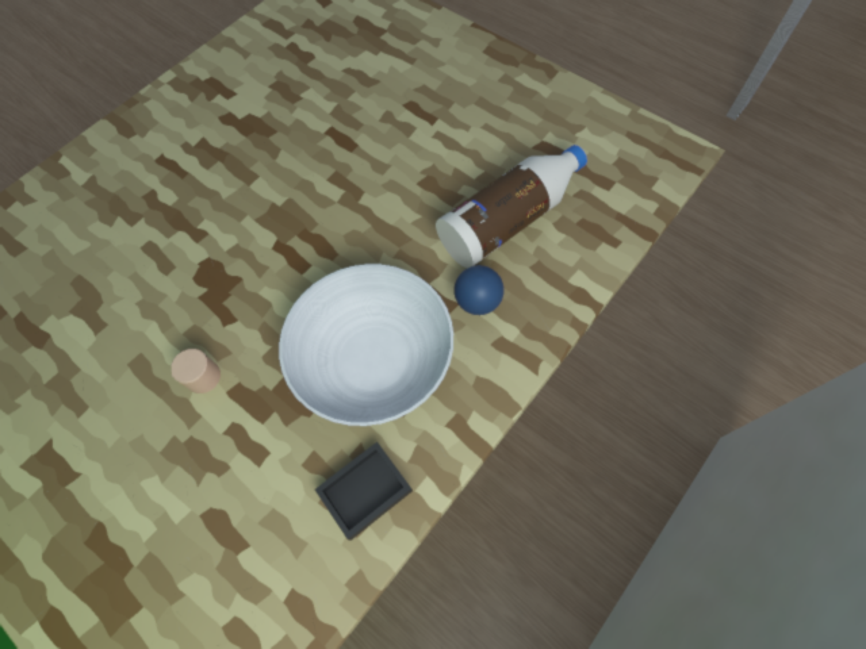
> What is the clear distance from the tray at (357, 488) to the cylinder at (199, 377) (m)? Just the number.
0.171
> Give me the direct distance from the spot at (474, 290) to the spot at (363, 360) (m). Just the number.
0.148
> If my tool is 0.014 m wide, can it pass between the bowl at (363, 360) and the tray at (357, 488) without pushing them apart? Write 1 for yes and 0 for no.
1
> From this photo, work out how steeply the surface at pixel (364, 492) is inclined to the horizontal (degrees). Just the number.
0
